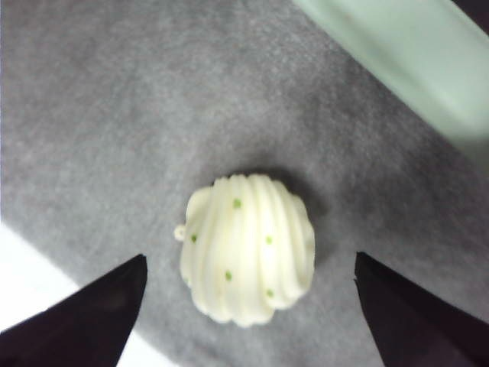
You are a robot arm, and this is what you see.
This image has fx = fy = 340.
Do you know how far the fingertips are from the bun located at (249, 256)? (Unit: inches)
0.2 in
